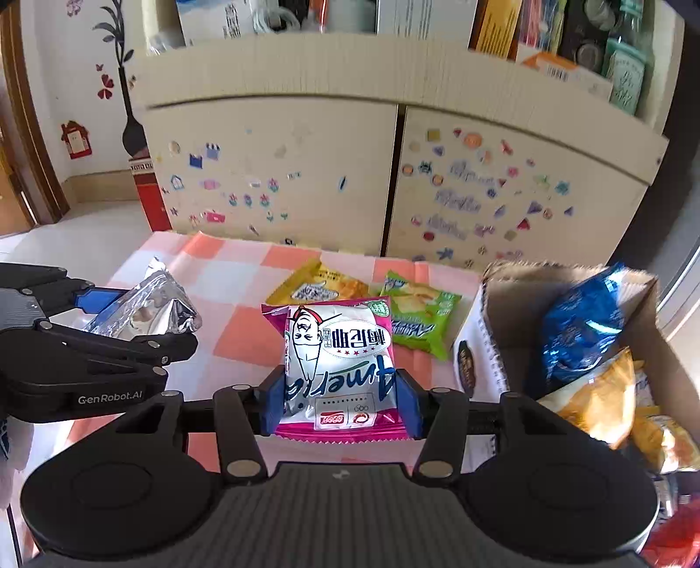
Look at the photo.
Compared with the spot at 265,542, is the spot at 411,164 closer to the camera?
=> No.
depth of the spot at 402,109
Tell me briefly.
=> The spot at 402,109 appears at a camera distance of 228 mm.
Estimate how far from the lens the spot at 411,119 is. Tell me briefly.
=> The spot at 411,119 appears at a camera distance of 231 mm.
